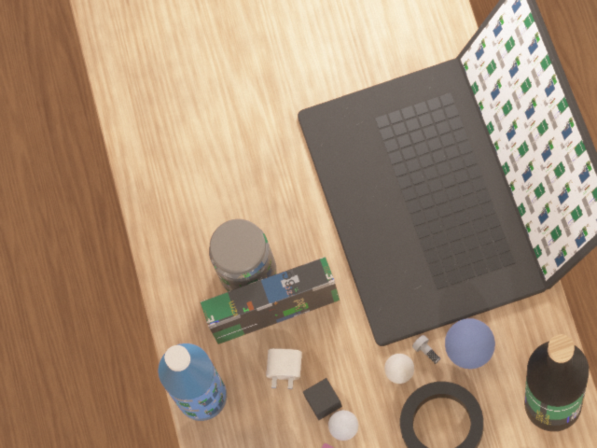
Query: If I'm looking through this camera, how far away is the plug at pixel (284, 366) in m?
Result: Approx. 2.52 m
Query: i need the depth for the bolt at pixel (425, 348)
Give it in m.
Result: Approx. 2.51 m
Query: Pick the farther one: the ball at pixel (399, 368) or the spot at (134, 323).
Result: The spot at (134, 323)
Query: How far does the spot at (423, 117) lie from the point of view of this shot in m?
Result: Approx. 2.62 m
